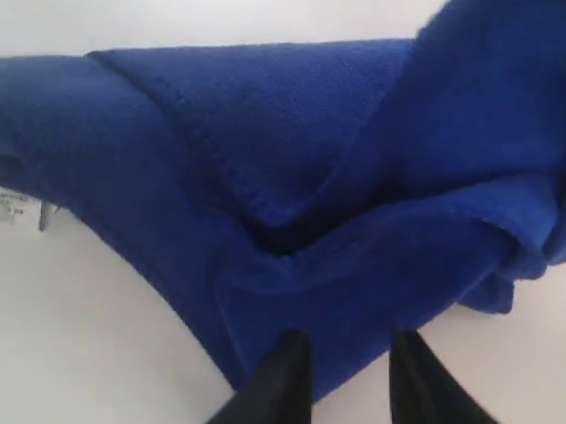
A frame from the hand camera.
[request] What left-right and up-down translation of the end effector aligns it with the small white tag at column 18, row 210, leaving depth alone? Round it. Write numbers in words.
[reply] left: five inches, up: zero inches
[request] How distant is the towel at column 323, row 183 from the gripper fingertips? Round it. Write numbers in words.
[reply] three inches
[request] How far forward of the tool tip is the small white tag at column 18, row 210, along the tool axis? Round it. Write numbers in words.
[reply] three inches
